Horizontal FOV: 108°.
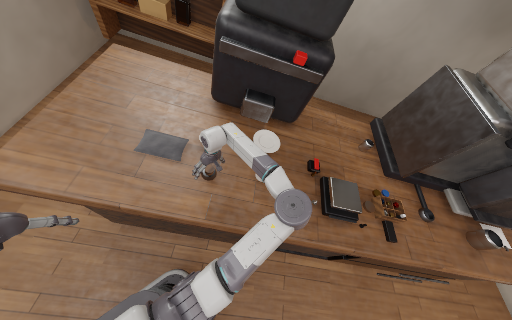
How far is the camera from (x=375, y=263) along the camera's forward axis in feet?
4.706

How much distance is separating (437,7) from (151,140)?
301.0cm

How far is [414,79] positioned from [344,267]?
8.773 feet

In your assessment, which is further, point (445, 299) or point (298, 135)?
point (445, 299)

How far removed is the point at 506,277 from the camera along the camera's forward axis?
42.91 inches

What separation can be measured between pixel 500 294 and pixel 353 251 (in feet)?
9.016

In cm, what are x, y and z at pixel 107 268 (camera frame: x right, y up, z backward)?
(-106.6, -77.9, -133.1)

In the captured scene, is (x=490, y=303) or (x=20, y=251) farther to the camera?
(x=490, y=303)

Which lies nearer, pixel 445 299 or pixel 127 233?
pixel 127 233

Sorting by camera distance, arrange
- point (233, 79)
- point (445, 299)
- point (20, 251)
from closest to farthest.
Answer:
point (233, 79)
point (20, 251)
point (445, 299)

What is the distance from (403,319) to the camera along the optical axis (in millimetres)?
1683

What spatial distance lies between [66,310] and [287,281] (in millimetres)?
1535

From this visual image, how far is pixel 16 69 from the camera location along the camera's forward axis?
1.559 metres

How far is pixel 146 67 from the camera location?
117.1 centimetres

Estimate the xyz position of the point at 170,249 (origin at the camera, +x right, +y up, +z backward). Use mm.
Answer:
(-685, -717, -1486)

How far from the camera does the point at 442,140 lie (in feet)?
3.148

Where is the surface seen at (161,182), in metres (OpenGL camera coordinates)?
(-0.431, -0.103, -0.846)

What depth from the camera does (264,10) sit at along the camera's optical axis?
0.749 m

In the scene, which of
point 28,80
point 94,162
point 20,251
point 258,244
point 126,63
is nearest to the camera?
point 258,244

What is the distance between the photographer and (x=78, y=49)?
2065mm

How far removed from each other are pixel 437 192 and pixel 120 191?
1920 mm

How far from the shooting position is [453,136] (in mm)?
916

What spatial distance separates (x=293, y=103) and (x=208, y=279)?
0.934 metres
